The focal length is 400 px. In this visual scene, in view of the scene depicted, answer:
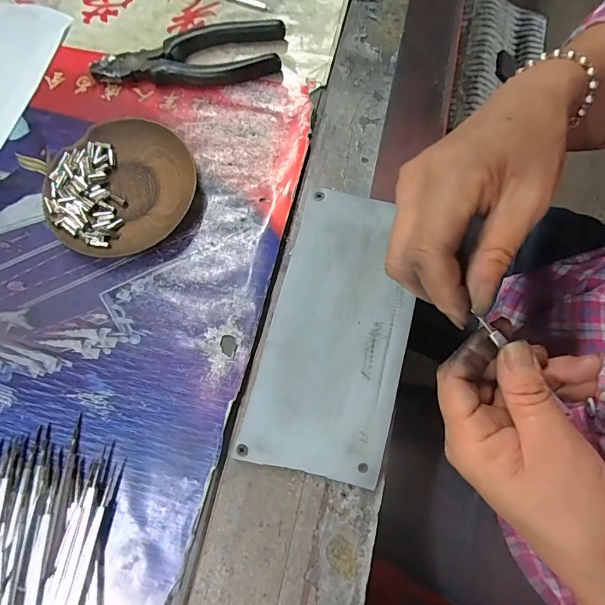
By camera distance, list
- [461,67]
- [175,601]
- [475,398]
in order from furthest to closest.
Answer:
[461,67] > [175,601] > [475,398]

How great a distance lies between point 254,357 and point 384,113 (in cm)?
22.7

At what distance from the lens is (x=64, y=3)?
0.38m

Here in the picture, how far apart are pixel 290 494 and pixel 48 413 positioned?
17.5cm

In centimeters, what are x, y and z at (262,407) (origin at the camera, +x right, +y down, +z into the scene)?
(-2.7, 6.9, 26.7)

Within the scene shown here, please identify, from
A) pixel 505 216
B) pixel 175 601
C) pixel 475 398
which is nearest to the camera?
pixel 505 216

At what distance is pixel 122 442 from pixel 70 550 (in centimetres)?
6.7

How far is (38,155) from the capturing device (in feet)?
1.10

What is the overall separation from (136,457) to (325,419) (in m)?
0.13

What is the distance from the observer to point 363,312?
282mm

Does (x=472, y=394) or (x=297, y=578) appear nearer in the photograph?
(x=472, y=394)

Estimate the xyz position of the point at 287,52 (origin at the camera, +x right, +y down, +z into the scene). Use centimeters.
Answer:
(-1.4, -22.1, 35.7)

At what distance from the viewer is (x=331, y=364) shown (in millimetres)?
270

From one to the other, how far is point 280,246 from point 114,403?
0.16 meters

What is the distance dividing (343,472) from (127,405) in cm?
15.3

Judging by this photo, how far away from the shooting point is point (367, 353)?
0.27 m

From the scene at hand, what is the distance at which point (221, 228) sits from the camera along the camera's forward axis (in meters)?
0.31

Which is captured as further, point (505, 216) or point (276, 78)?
point (276, 78)

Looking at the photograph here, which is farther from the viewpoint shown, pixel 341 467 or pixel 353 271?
pixel 353 271

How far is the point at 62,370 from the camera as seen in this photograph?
0.29m

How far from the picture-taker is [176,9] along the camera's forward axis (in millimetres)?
371

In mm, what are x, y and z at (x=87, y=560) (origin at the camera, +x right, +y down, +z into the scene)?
(-132, 159, 247)

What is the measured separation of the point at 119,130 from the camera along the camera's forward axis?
12.70 inches
